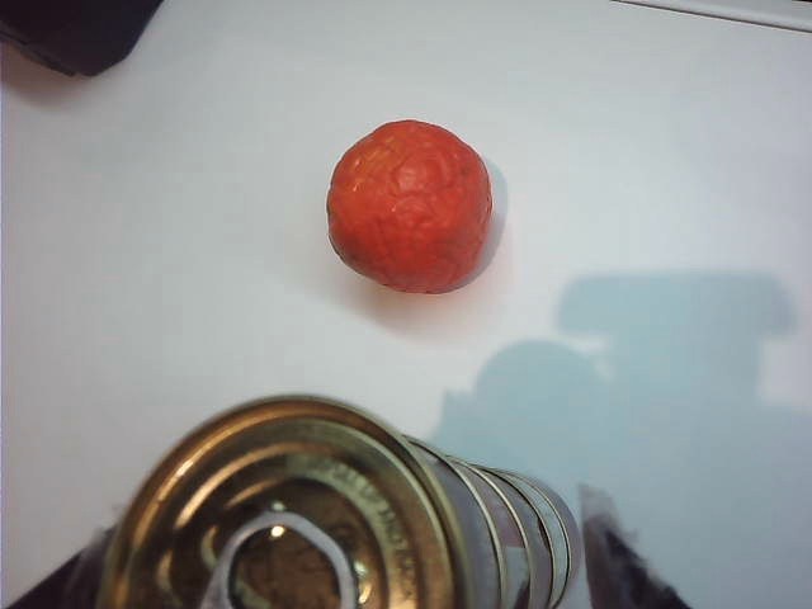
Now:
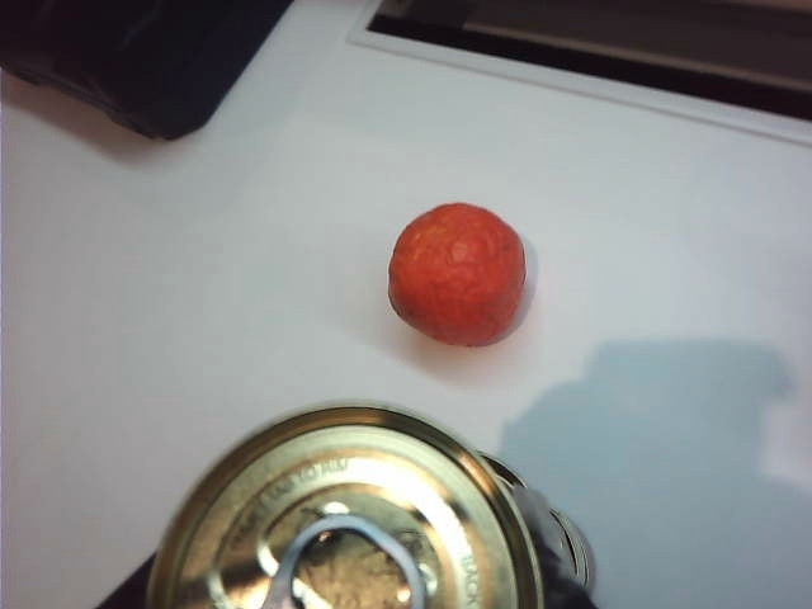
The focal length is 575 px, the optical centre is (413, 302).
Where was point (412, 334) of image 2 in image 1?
[366, 282]
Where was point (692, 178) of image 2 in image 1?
[681, 83]
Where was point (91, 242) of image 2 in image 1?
[12, 197]
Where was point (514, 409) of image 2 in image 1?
[481, 361]
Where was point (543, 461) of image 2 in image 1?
[515, 419]
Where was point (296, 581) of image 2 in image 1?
moved
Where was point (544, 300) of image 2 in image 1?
[513, 235]
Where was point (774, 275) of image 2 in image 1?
[778, 193]
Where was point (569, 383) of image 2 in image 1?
[542, 330]
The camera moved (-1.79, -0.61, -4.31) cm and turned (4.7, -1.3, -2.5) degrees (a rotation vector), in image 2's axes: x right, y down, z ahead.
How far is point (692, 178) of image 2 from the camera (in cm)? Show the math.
Match in image 1: (681, 83)
Lens distortion: small
Without the rotation = (681, 83) rotated by (-4.7, 1.3, 2.5) degrees = (698, 145)
Parallax in y = 145 − 178 = -33 px
Pixels from centre = 145 − 302 = -157 px
Depth = (focal length × move down − pixels from centre × move ahead) / parallax = (575 × (-0.61) − (-157) × (-4.31)) / (-33) = (-350.75 − 676.67) / (-33) = -1027.42 / (-33) = 31.1 cm
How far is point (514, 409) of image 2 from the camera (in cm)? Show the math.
Match in image 1: (481, 361)
Lens distortion: small
Without the rotation = (481, 361) rotated by (-4.7, 1.3, 2.5) degrees = (491, 413)
Parallax in x = 491 − 514 = -23 px
Pixels from centre = 491 − 413 = 78 px
Depth = (focal length × move right − pixels from centre × move ahead) / parallax = (575 × (-1.79) − 78 × (-4.31)) / (-23) = (-1029.25 − (-336.18)) / (-23) = -693.07 / (-23) = 30.1 cm
